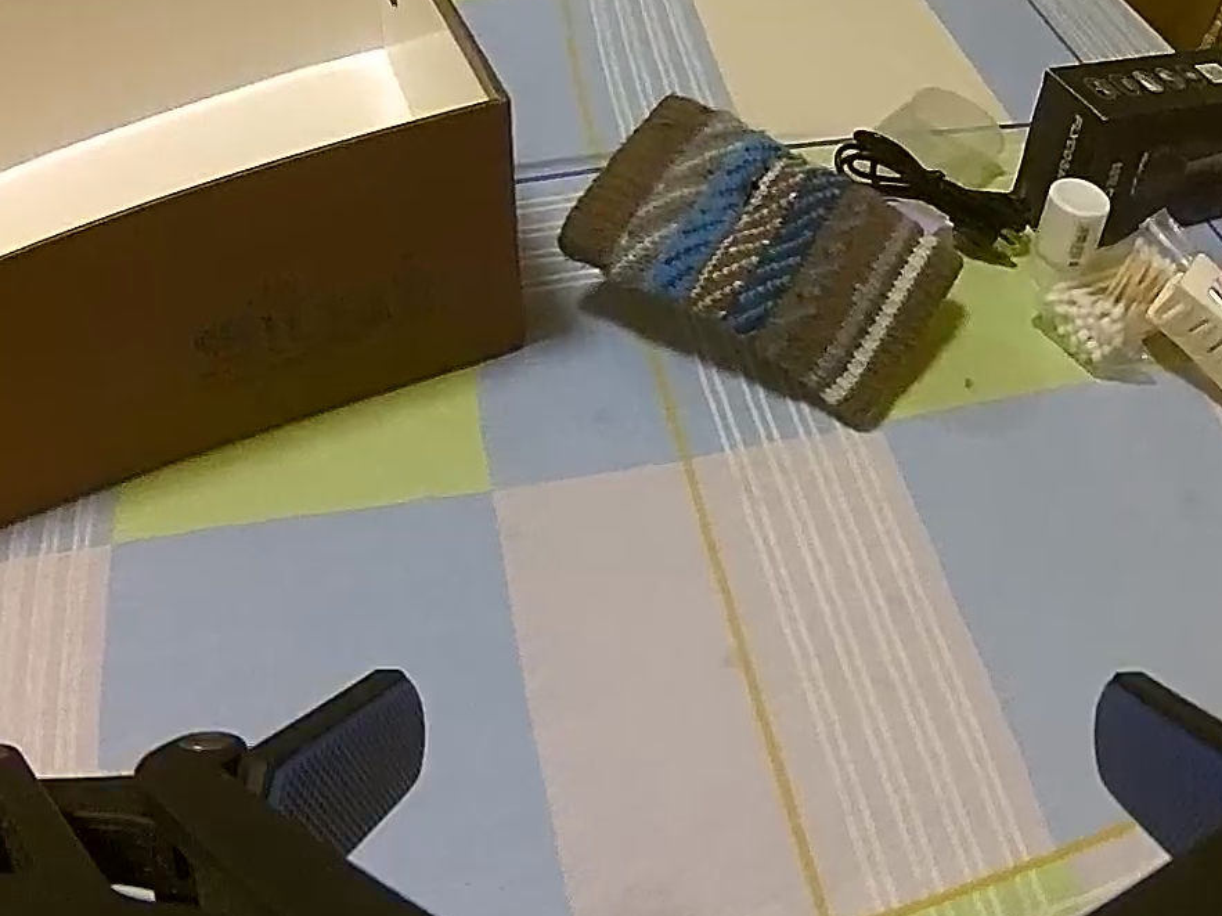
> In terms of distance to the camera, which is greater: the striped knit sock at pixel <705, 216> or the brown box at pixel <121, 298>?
The striped knit sock is further away.
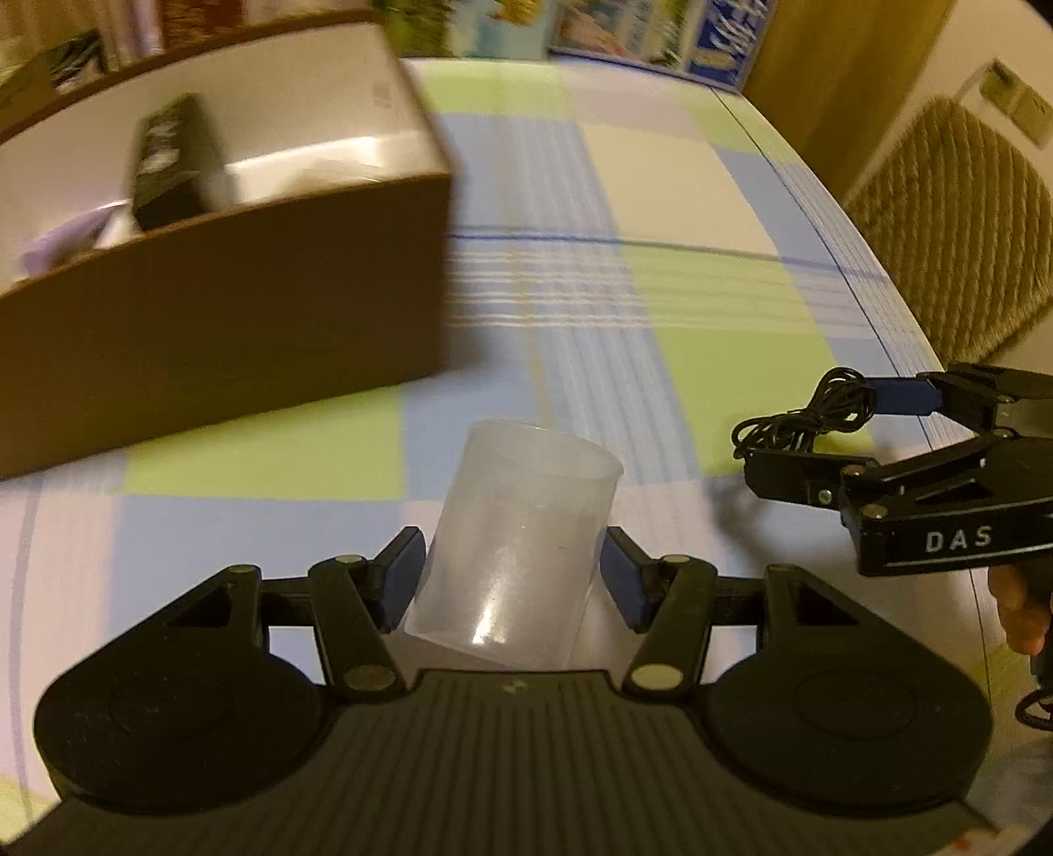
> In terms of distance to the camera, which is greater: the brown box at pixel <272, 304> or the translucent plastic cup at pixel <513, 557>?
The brown box is further away.
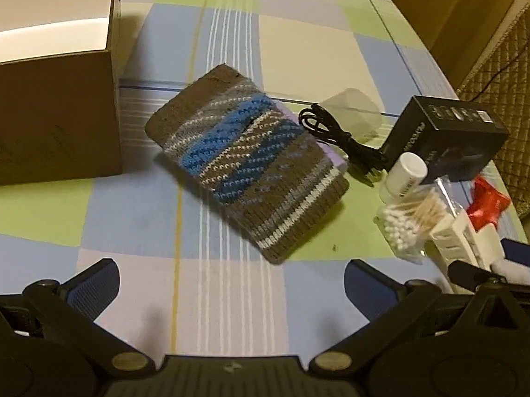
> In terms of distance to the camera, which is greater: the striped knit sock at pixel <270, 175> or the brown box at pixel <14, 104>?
The striped knit sock is further away.
